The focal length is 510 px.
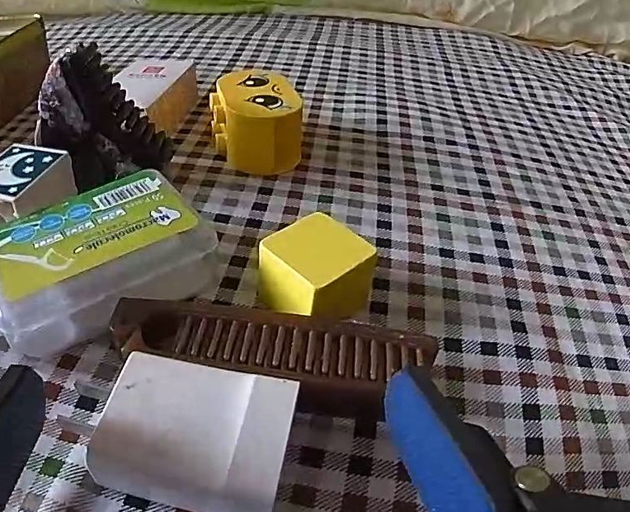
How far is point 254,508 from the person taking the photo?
0.340 ft

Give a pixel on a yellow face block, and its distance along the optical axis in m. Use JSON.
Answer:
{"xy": [259, 121], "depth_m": 0.219}

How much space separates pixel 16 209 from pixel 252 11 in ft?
1.183

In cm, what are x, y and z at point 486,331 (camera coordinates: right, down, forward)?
(6.2, 2.7, 17.3)

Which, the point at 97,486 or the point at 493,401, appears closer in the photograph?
the point at 97,486

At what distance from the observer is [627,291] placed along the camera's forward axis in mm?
197

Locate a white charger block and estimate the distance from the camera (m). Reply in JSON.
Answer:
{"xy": [195, 447], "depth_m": 0.110}

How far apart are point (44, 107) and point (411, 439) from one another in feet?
0.624

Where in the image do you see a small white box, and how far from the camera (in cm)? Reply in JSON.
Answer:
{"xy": [162, 84], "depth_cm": 25.4}

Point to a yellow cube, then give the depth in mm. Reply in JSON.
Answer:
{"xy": [317, 263], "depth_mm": 157}

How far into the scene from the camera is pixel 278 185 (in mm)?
230

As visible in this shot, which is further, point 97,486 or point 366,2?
point 366,2

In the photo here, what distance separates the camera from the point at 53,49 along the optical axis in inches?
14.72

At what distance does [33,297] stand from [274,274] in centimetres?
7.6

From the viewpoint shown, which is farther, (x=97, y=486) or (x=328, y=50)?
(x=328, y=50)

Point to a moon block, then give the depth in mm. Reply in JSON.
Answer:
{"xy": [15, 180], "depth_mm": 166}

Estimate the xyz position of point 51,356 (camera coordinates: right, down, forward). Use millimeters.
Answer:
(-83, 34, 145)

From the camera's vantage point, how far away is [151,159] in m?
0.214

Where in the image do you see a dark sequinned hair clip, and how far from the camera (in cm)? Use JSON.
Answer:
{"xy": [96, 117], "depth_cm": 19.6}

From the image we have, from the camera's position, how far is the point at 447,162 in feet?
0.856

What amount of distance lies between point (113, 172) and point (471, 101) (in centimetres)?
24.3

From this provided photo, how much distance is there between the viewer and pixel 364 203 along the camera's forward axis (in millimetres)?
226

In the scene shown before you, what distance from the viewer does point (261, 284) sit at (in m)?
0.171
